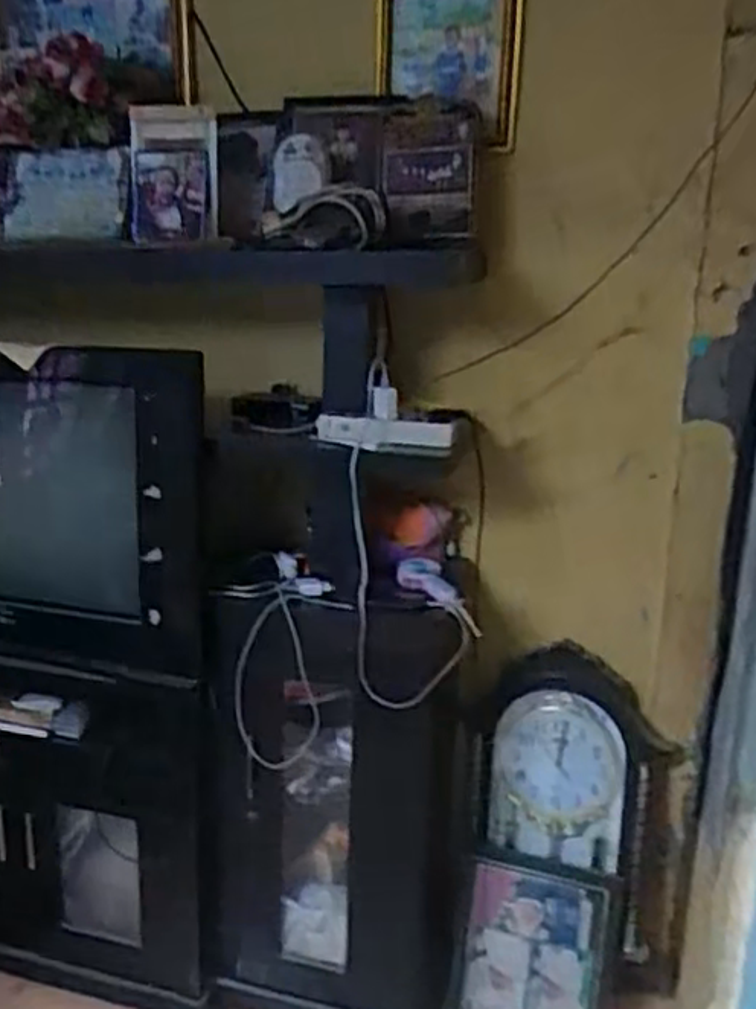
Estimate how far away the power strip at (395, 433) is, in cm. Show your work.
Edge pixels: (316, 431), (457, 439)
Actual size ≈ 23.3 cm
Size in the image = √((457 - 316)² + (439 - 431)²) = 141 px
Focal length ≈ 950 px
Depth = focal length · actual size / size in the image = 950 · 23.3 / 141 = 157.0 cm
